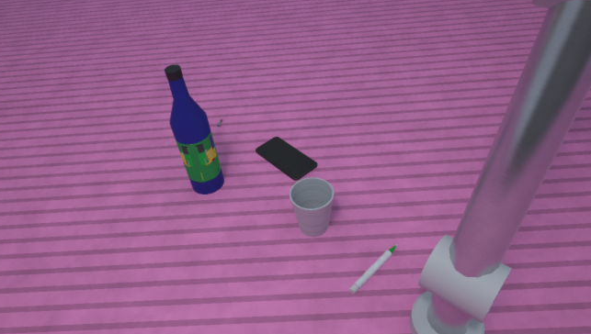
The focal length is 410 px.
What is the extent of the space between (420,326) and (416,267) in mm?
135

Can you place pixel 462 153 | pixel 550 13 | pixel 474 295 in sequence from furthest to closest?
pixel 462 153
pixel 474 295
pixel 550 13

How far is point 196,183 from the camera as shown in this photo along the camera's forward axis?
91.3cm

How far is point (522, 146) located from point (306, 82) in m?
0.87

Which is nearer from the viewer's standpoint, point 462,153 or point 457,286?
point 457,286

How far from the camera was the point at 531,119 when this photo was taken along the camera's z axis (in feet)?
1.40

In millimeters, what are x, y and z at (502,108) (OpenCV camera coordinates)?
(538, -152, 1085)

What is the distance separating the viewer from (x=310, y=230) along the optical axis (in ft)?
2.65

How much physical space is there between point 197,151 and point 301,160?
0.840ft

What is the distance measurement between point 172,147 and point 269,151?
0.866 feet

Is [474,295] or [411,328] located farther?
[411,328]

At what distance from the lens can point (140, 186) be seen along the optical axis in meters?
0.97

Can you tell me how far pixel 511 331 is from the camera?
66.3cm

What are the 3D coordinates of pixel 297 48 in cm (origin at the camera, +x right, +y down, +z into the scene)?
(0.4, -40.6, 141.1)

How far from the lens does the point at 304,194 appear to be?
83.0cm

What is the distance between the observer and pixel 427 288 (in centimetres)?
57.0

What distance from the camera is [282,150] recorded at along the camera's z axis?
101.6 centimetres
